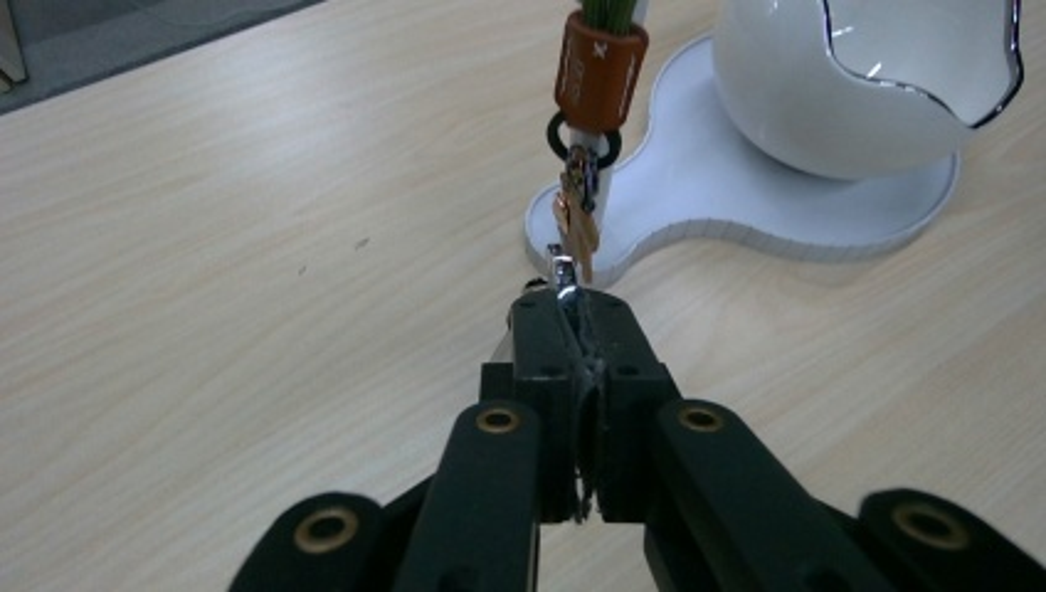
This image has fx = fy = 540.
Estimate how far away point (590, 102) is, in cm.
16.4
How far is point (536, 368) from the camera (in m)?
0.08
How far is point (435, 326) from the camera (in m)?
0.26
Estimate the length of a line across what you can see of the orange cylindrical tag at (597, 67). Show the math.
Physical size ≈ 3.1 cm
Endpoints: (583, 130), (606, 34)
Size in the image = √((606 − 583)² + (130 − 34)²) = 99 px
